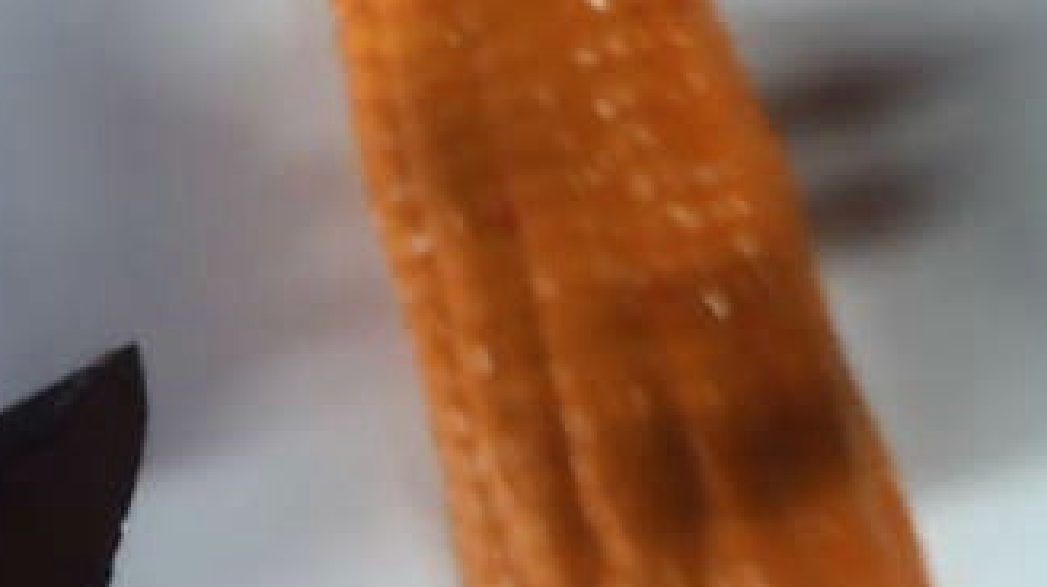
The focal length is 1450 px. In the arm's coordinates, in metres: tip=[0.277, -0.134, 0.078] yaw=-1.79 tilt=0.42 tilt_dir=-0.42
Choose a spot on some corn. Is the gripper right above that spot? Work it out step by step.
Corn: at (585, 291)
Spot straight below the gripper: (639, 393)
Gap right in the image: about -0.005 m
Gap up in the image: about 0.009 m
Image right, in the arm's axes = (cos(yaw), sin(yaw)) = (cos(-1.79), sin(-1.79)) = (-0.217, -0.976)
Image up, in the arm's axes = (-sin(yaw), cos(yaw)) = (0.976, -0.217)
Move = gap right * image right + gap up * image up = -0.005 * (-0.217, -0.976) + 0.009 * (0.976, -0.217) = (0.010, 0.003) m
Target = tip + move = (0.277, -0.134) + (0.010, 0.003) = (0.287, -0.131) m
Length of the move = sqrt(0.010^2 + 0.003^2) = 0.010 m
Lined up (within 0.02 m)? 0.010 < 0.02, so yes
